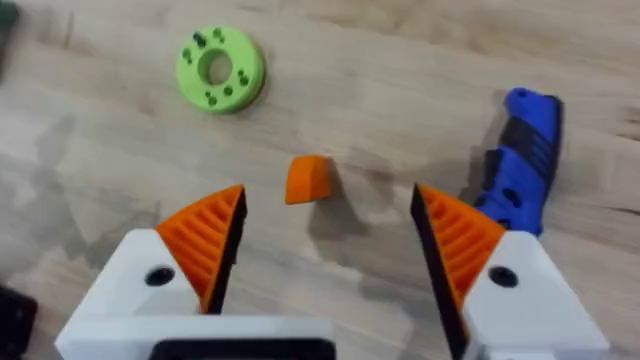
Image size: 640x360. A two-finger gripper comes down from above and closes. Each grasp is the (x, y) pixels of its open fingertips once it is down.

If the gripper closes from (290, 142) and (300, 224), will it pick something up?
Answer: Yes

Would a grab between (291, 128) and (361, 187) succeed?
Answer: No

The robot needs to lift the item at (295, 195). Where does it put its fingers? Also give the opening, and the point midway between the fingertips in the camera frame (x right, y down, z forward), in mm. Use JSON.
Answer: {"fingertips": [[281, 181], [330, 175]], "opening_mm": 42, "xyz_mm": [-16, 3, 304]}

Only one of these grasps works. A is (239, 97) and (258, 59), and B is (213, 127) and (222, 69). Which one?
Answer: B

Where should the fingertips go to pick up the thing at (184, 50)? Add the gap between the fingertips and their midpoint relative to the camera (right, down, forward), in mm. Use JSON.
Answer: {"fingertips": [[240, 27], [244, 114]], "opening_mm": 90, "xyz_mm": [-83, -106, 371]}

